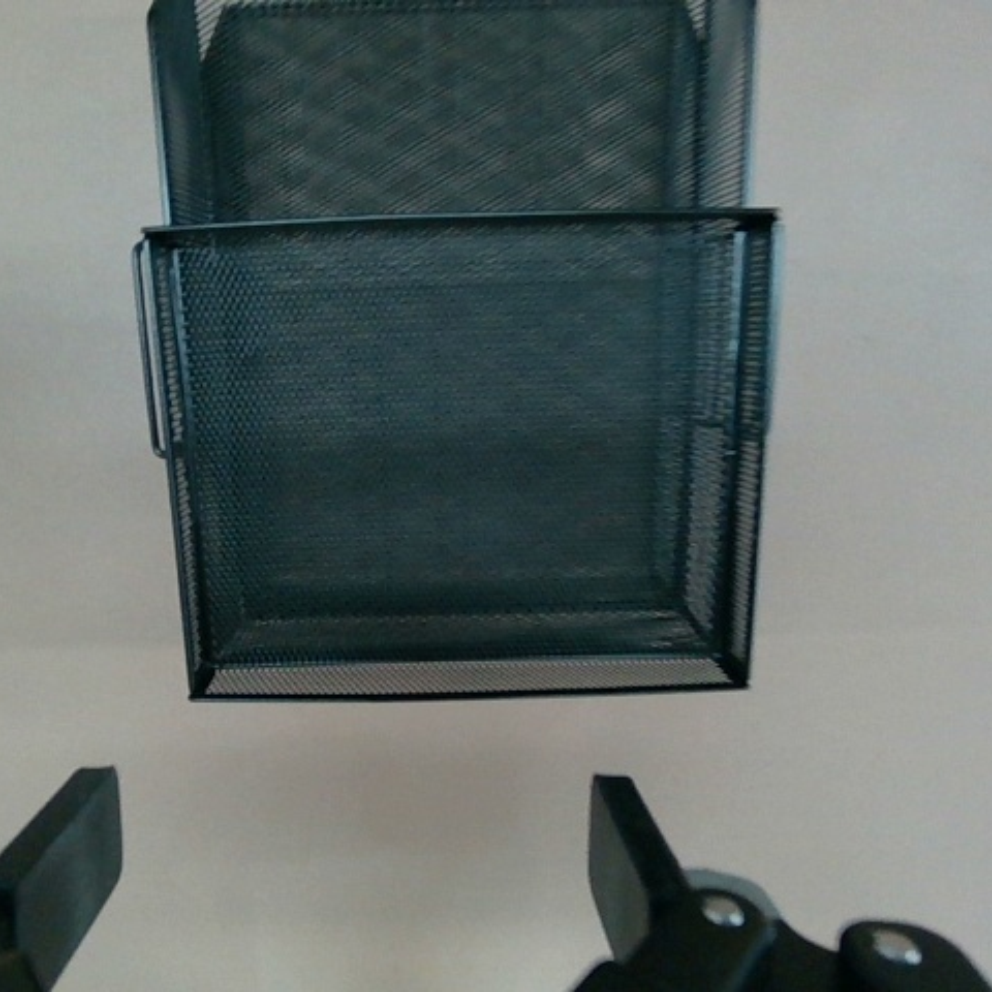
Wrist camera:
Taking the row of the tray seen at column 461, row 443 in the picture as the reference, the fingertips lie below it.
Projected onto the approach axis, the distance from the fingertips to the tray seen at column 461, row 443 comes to 12.6 inches.
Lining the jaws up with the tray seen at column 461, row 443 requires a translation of 1.6 inches to the right and 2.2 inches up.
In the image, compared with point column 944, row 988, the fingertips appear higher.
